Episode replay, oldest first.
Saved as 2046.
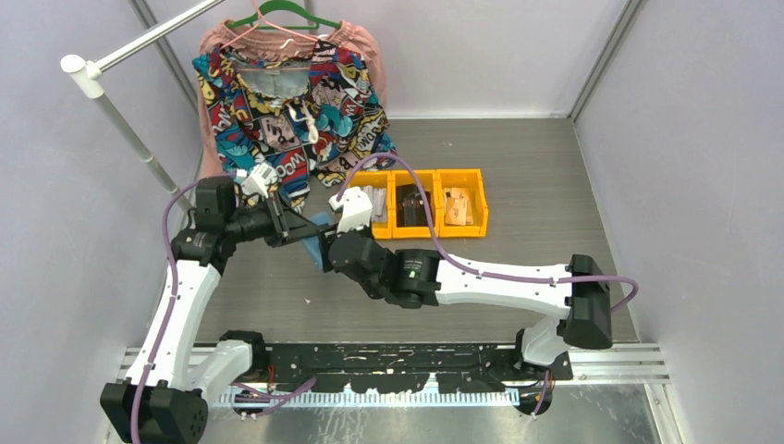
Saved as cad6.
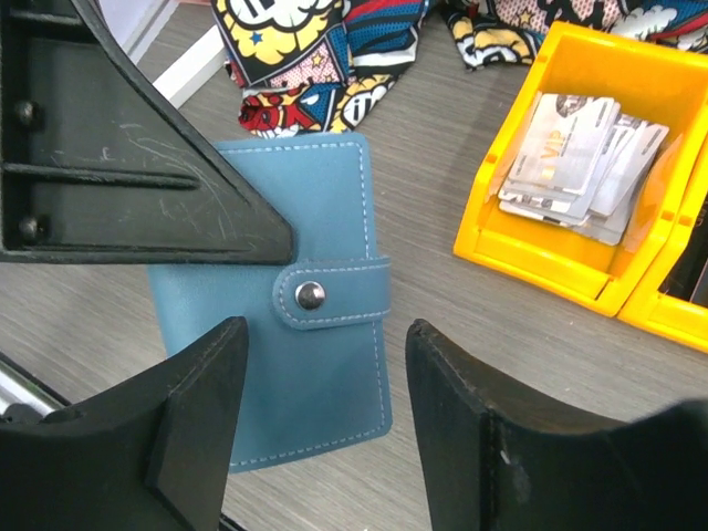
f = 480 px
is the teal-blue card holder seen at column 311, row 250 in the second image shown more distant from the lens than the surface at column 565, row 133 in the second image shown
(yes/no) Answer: no
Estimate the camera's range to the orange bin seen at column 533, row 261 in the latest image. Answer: 342 mm
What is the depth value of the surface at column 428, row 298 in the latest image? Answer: 386 mm
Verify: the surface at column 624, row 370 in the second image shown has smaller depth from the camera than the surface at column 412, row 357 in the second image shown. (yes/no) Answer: no
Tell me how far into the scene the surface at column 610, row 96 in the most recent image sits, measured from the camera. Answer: 381 mm
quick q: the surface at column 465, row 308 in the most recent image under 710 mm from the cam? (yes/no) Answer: yes
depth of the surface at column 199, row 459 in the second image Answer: 95 mm
